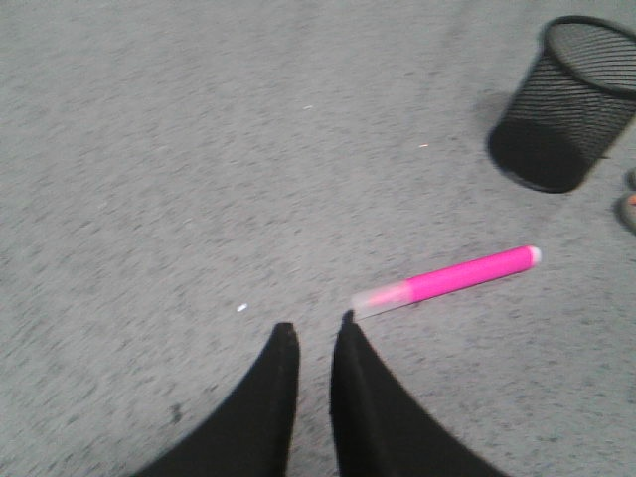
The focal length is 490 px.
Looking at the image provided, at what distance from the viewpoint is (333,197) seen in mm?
346

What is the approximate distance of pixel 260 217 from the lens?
32.7cm

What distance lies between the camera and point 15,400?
242 mm

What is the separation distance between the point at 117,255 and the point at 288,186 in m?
0.12

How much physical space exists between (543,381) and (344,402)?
0.23 m

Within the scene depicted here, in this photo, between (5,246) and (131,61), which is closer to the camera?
(5,246)

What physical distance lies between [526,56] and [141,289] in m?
0.42

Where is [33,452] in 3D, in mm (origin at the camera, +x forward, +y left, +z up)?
(229, 132, -108)

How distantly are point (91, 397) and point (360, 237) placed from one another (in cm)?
17.9

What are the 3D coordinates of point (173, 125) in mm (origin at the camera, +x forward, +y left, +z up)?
(370, 109, 70)

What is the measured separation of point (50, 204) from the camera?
0.31m

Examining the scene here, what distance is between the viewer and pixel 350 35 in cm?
47.4

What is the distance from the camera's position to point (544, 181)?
14.38 inches

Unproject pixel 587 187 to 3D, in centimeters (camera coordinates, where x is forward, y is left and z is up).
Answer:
(37.9, -20.6, 2.4)

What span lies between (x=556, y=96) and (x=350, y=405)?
0.992ft

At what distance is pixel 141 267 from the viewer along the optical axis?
0.29m

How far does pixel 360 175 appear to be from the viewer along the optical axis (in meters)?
0.36

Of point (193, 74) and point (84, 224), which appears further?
point (193, 74)

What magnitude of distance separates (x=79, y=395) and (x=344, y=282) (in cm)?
15.5

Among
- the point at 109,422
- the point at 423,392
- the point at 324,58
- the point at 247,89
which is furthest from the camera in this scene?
the point at 324,58

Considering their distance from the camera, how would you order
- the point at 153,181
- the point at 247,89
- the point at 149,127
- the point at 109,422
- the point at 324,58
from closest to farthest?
1. the point at 109,422
2. the point at 153,181
3. the point at 149,127
4. the point at 247,89
5. the point at 324,58

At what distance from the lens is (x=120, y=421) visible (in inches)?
9.49

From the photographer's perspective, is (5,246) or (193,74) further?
(193,74)
